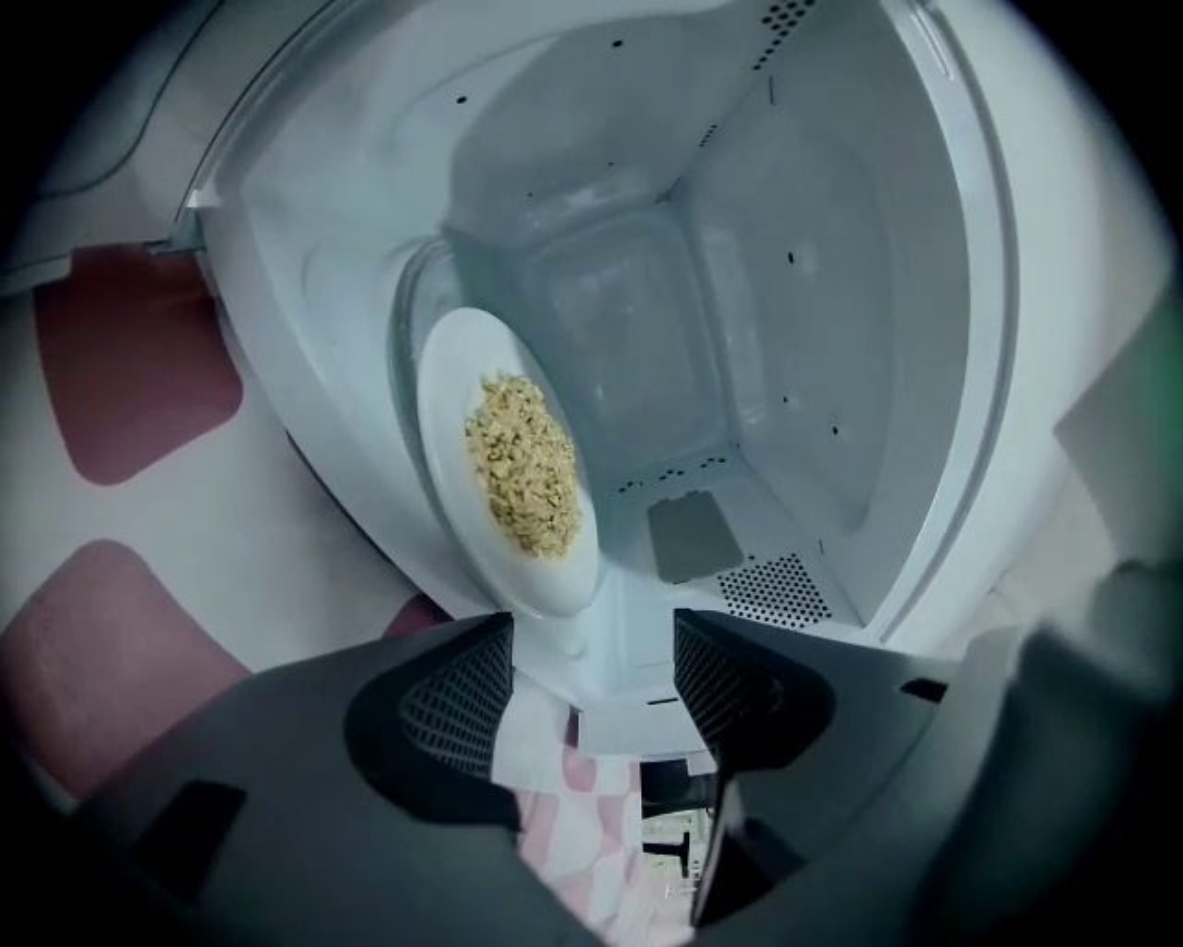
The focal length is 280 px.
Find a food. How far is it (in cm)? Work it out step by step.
Pixel: (524, 455)
Edges: (493, 380), (561, 555)
Apparent size = √((561 − 493)² + (555 − 380)²) = 188 px
Physical size ≈ 8.6 cm
Depth = focal length × physical size ÷ apparent size = 280 × 8.6 ÷ 188 = 12.8 cm
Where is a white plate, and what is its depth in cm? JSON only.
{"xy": [470, 346], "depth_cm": 10.1}
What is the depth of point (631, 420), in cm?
31.3
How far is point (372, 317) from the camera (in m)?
0.069
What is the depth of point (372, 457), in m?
0.069
